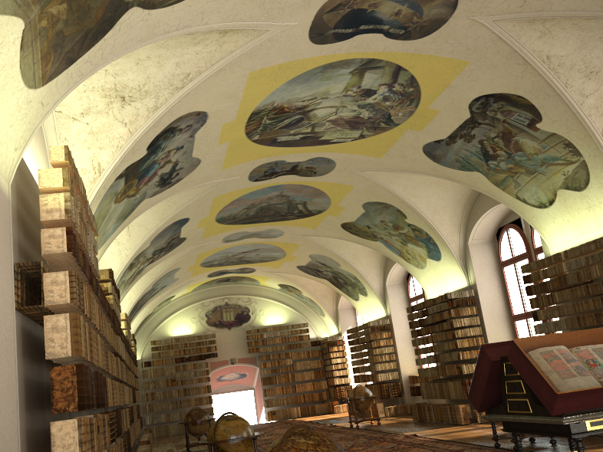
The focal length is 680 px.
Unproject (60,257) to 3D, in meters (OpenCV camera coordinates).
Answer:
(-2.72, 0.35, 7.56)

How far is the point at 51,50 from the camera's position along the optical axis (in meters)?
6.66

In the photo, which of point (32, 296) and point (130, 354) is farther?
point (130, 354)

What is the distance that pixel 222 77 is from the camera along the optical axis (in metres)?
11.6

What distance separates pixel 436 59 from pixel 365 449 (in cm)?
949

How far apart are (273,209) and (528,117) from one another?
1042 centimetres

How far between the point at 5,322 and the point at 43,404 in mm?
2684

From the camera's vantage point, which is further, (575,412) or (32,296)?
(32,296)

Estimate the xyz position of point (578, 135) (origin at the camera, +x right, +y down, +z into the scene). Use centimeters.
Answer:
(552, -182, 1385)

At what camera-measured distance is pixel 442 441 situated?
16.4m

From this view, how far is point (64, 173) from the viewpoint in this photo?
297 inches

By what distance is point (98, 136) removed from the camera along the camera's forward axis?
11.1 metres

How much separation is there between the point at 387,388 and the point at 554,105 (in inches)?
660

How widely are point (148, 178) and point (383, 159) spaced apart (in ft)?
22.2

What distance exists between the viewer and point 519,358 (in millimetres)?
6933

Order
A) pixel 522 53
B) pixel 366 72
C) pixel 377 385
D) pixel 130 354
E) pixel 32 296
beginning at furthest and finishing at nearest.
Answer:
1. pixel 377 385
2. pixel 130 354
3. pixel 366 72
4. pixel 522 53
5. pixel 32 296

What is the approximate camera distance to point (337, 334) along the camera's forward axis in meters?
36.5

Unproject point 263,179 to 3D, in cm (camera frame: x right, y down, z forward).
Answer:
(-108, -132, 1922)

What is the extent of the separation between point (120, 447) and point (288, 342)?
24517 mm

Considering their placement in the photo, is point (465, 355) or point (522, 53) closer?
point (522, 53)

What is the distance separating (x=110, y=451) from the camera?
10.5m

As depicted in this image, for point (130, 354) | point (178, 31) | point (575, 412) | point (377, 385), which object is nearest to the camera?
point (575, 412)

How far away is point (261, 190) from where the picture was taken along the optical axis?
20280 millimetres
